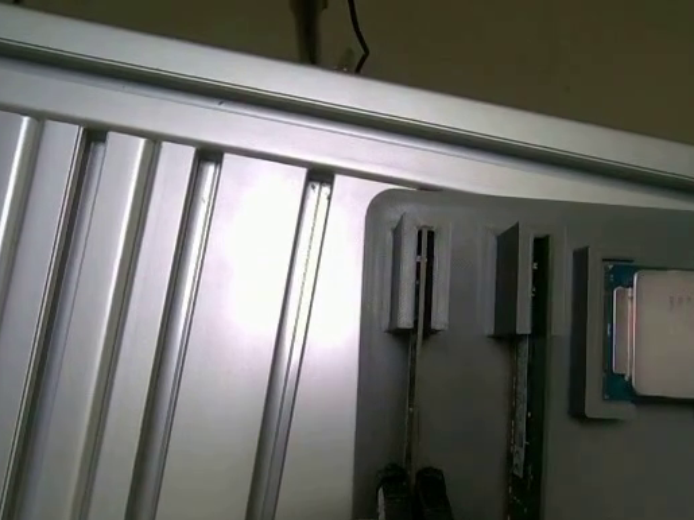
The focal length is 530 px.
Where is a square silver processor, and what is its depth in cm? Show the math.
Position in the image: (681, 322)
Opposite edges: (681, 271), (681, 398)
Size in the image = 398 - 271 = 127 px
Real size ≈ 4.3 cm
Depth = focal length · real size / size in the image = 530 · 4.3 / 127 = 17.9 cm
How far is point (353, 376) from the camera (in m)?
0.189
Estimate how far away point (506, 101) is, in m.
1.112
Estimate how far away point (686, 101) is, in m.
1.143
